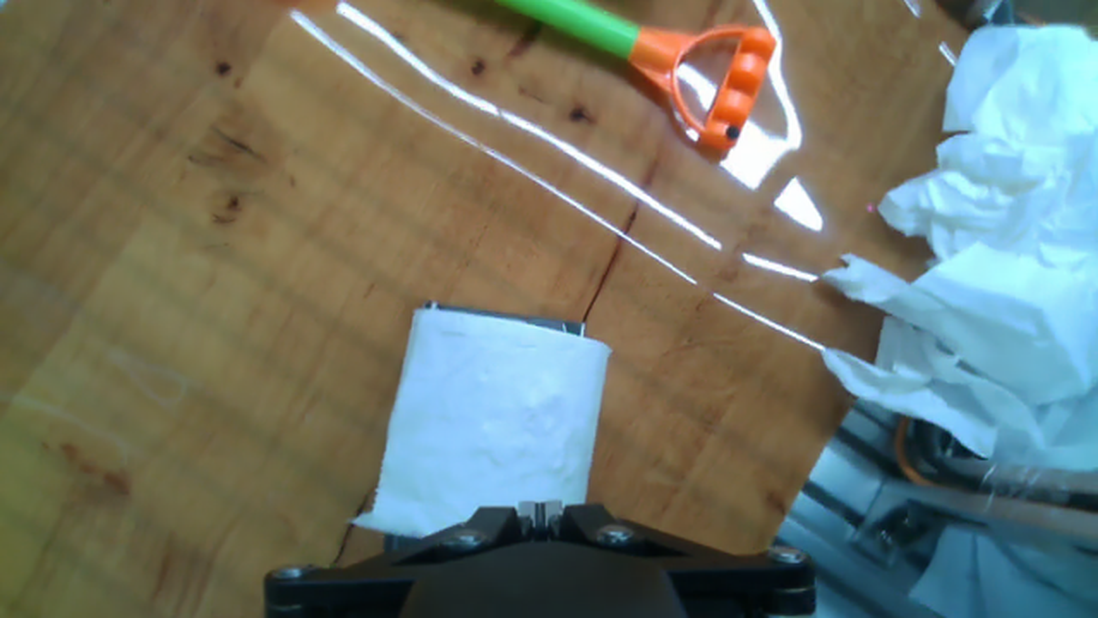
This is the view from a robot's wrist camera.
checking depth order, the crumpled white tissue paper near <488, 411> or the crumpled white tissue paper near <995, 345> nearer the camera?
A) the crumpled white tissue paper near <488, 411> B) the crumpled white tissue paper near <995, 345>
A
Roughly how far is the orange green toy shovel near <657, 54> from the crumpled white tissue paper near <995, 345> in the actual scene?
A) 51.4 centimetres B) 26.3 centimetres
B
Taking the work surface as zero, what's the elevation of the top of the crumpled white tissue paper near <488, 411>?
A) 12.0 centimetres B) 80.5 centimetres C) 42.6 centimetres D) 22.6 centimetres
A
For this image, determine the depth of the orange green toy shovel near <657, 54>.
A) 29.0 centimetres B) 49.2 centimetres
B
